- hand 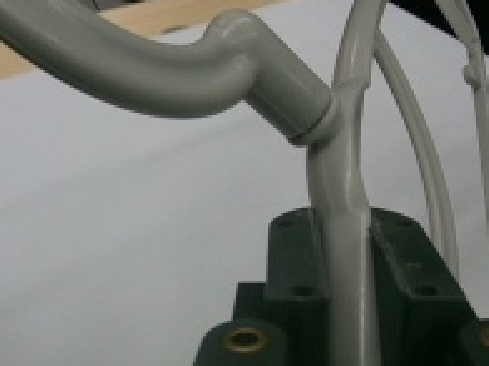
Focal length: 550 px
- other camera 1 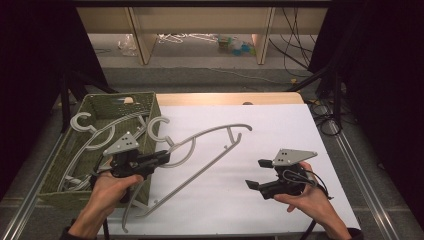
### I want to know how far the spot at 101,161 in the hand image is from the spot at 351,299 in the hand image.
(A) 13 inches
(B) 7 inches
(A) 13 inches

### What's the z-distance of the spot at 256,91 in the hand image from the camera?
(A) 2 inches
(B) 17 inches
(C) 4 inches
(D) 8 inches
(C) 4 inches

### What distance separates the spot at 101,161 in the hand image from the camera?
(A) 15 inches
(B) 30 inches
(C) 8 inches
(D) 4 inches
(A) 15 inches

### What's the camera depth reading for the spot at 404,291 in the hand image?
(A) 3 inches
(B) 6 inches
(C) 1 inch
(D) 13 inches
(A) 3 inches

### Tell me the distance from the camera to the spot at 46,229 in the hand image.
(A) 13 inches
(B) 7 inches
(A) 13 inches

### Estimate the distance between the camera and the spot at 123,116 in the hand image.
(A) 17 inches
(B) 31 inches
(A) 17 inches

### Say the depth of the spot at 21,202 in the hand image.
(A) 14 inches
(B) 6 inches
(A) 14 inches

